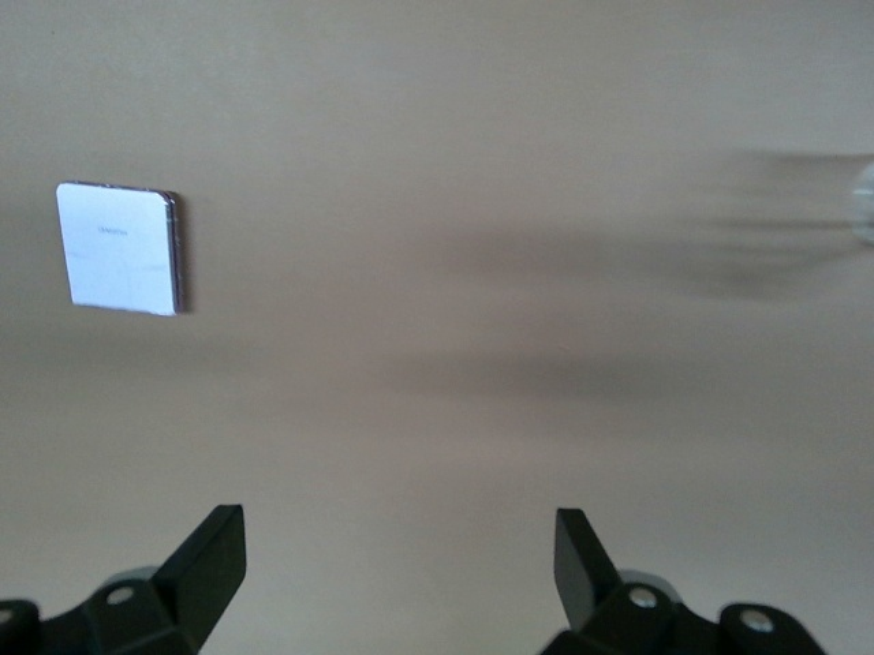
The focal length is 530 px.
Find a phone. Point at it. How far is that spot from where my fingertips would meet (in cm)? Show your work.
Where the fingertips would meet: pixel (405, 521), depth ~ 16.4 cm
Phone: pixel (120, 249), depth ~ 36.3 cm
Ahead = object depth - fingertip depth = 36.3 - 16.4 = 19.9 cm
Right of the fingertips ~ -21.1 cm
Down from the fingertips ~ -11.6 cm
Total distance = sqrt(ahead**2 + right**2 + down**2) = sqrt(19.9**2 + (-21.1)**2 + (-11.6)**2) = 31.2 cm
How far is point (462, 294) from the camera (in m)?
0.382
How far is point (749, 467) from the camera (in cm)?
42.7
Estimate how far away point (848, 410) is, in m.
0.412
